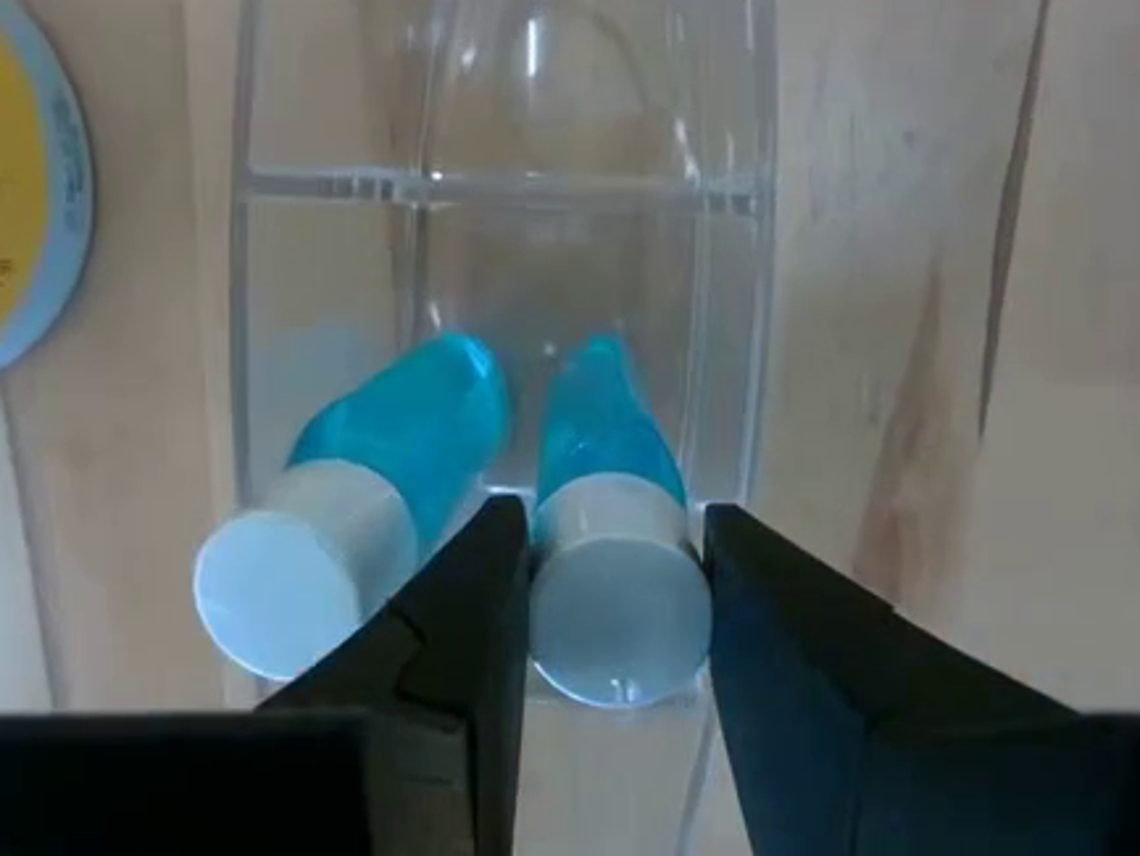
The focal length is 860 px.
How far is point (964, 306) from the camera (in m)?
0.167
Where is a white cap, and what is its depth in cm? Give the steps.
Location: (306, 562)
Endpoints: (213, 642), (393, 488)
Size in the image = √((393 − 213)² + (642 − 488)²) = 237 px
Real size ≈ 2.5 cm
Depth = focal length × real size ÷ size in the image = 860 × 2.5 ÷ 237 = 9.1 cm
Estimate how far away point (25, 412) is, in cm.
19.8
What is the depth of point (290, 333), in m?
0.186
